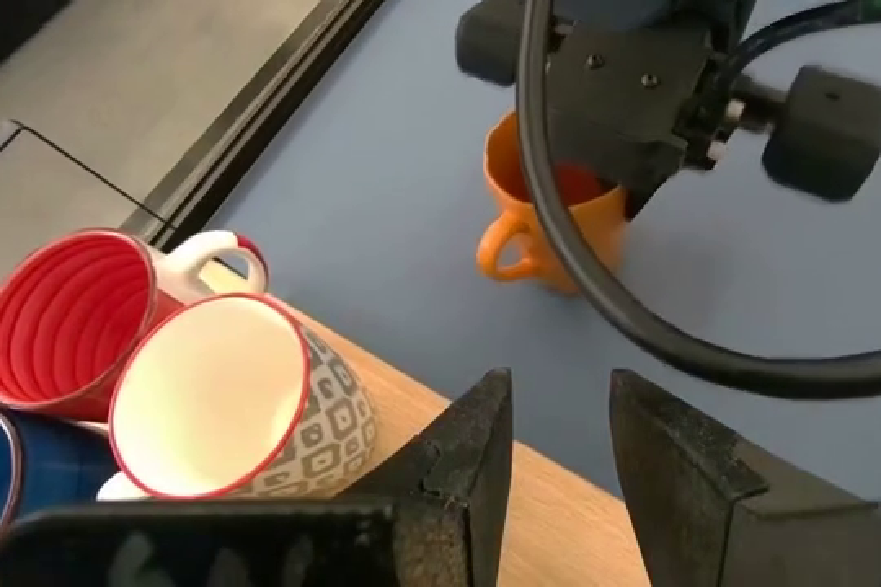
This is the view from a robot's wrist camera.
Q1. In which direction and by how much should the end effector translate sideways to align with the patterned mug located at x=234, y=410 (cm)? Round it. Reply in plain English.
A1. The left/right gap between the gripper fingers and the patterned mug located at x=234, y=410 measures 13cm left.

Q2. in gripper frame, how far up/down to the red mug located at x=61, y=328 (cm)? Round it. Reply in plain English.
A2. The TCP, moving up or down in the gripper frame to center on the red mug located at x=61, y=328, needs to go 5cm down.

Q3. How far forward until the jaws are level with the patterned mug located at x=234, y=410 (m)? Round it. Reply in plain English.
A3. For the fingertips to be even with the patterned mug located at x=234, y=410, the arm must advance 0.10m.

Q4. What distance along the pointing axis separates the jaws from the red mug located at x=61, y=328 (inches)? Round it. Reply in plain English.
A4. To be level with the red mug located at x=61, y=328, the gripper must still advance 6in.

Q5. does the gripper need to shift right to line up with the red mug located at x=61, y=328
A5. Nope

